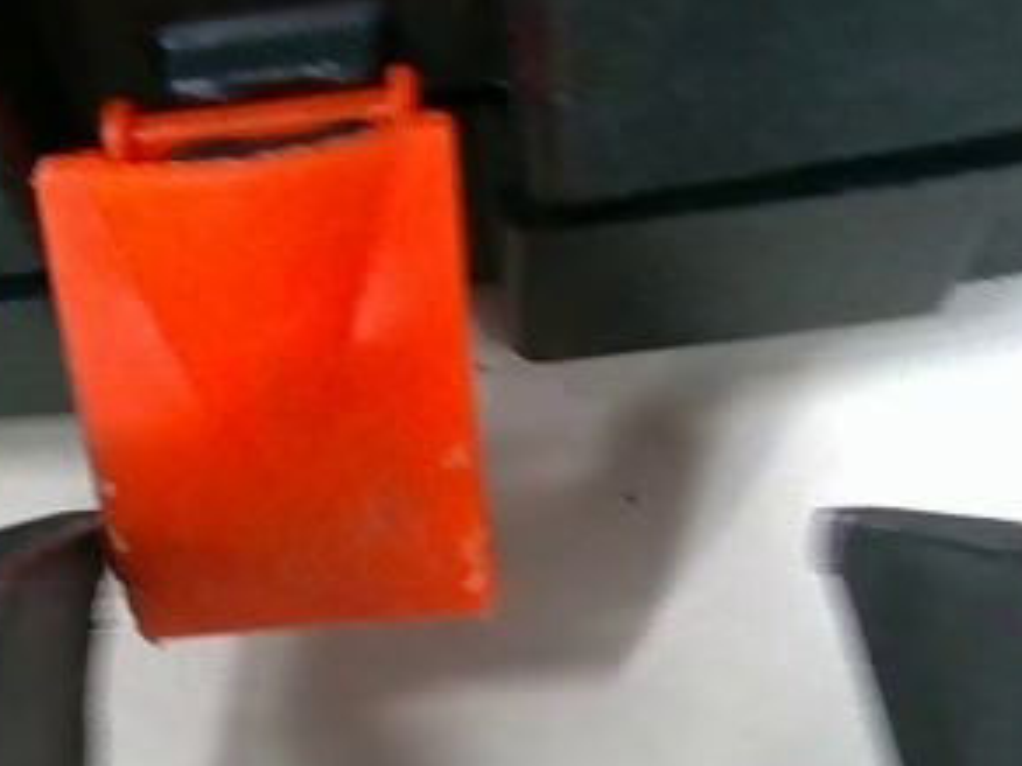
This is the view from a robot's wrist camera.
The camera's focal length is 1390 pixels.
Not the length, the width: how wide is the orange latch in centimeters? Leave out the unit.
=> 2.6
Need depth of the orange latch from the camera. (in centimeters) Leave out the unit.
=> 8.8
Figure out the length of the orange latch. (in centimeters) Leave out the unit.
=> 3.6
